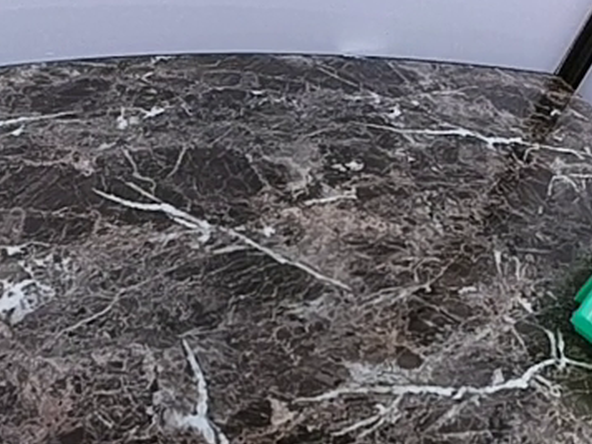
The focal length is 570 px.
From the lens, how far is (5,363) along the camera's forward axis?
248mm

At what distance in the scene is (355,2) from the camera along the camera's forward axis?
57.0 cm

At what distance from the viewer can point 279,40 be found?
0.567 meters

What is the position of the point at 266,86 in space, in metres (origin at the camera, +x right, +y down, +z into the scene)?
(-0.027, -0.117, 0.487)

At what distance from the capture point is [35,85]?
41.3cm

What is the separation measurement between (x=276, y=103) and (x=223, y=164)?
0.100 m

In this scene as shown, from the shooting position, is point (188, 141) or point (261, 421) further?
point (188, 141)

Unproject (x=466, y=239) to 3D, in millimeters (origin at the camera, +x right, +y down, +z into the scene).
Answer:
(125, 12, 405)

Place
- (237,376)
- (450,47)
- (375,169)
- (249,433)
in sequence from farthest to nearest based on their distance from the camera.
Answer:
(450,47) > (375,169) > (237,376) > (249,433)

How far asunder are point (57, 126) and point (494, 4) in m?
0.531

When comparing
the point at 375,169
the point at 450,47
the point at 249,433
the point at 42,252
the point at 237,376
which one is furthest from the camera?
the point at 450,47

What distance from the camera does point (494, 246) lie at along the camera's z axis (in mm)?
408

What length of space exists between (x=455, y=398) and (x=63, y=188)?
269 millimetres

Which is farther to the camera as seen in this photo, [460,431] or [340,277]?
[340,277]

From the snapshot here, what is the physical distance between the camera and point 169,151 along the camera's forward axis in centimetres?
39.1

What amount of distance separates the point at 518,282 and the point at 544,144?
0.782ft

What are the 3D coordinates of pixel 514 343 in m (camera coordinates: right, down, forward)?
(0.140, 0.077, 0.339)

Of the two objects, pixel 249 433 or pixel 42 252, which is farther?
pixel 42 252

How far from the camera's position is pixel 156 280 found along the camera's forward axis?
30.9 centimetres

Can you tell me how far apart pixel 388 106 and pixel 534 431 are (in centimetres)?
32.3

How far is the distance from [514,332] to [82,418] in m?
0.266

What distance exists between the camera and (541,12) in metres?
0.685

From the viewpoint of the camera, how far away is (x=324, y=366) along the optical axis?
0.295m
